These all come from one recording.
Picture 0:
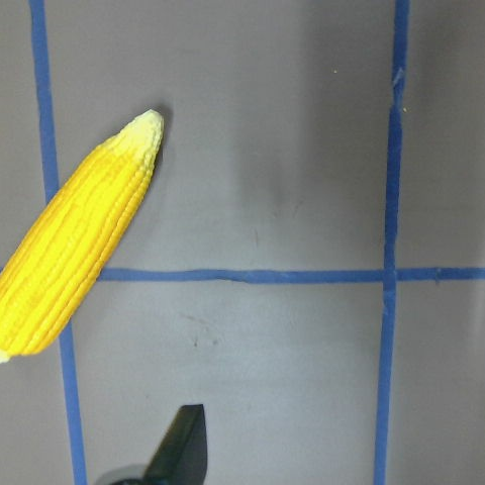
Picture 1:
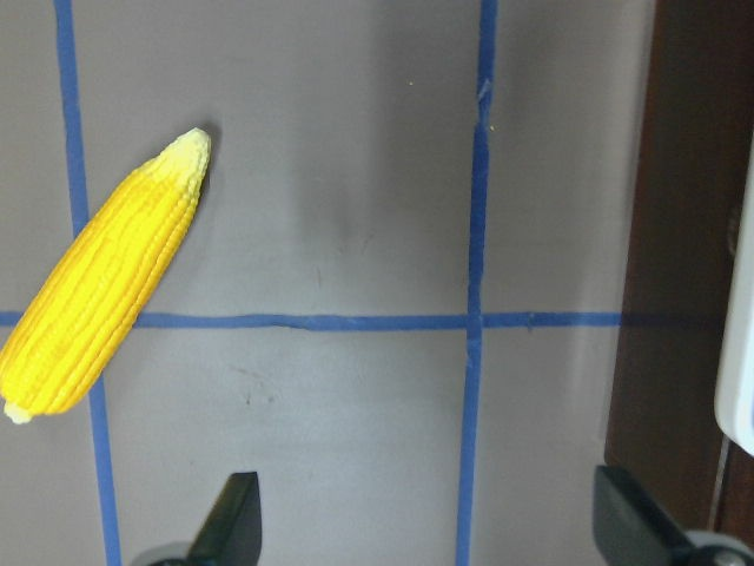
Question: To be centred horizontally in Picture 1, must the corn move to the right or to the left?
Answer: Right

